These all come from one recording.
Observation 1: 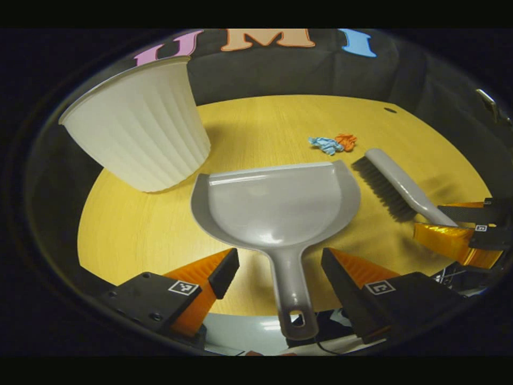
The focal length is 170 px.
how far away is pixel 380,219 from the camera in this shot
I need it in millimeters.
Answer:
roughly 200 millimetres
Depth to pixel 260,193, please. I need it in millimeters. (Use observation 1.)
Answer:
roughly 238 millimetres
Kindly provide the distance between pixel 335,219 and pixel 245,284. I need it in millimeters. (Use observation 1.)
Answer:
roughly 144 millimetres
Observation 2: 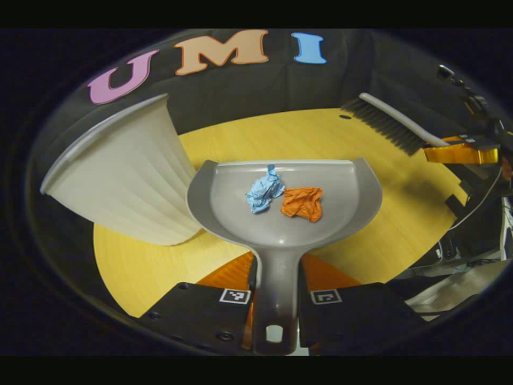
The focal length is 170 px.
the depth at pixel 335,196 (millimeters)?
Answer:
roughly 169 millimetres
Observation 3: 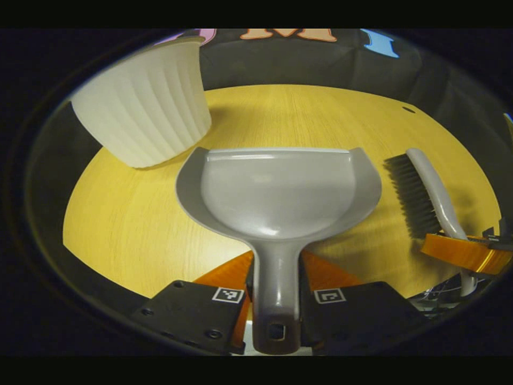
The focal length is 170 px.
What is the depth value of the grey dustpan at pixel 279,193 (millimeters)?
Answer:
roughly 171 millimetres
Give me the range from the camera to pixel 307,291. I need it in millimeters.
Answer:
roughly 71 millimetres
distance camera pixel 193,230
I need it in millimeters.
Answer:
roughly 160 millimetres
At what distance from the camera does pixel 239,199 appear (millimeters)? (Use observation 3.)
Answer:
roughly 173 millimetres
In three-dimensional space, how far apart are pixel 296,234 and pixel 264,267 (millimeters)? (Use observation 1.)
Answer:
roughly 60 millimetres
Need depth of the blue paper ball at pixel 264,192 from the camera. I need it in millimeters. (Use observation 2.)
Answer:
roughly 176 millimetres
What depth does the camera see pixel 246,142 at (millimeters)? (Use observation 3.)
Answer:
roughly 226 millimetres
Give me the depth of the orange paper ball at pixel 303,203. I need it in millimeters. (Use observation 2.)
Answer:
roughly 164 millimetres
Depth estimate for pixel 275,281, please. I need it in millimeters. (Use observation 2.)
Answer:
roughly 100 millimetres
